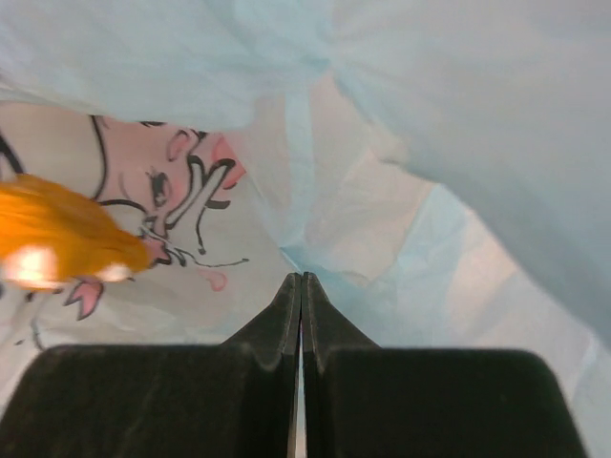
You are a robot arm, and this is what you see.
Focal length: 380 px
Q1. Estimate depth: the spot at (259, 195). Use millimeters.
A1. 220 millimeters or so.

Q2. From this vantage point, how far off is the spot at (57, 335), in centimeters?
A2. Maybe 19.9 centimeters.

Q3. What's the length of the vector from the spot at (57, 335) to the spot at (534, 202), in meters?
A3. approx 0.281 meters

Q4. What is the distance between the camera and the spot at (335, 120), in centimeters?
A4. I'd say 21.9 centimeters.

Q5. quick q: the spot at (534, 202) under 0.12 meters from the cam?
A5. No.

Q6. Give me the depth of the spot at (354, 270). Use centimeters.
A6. Depth: 22.3 centimeters.

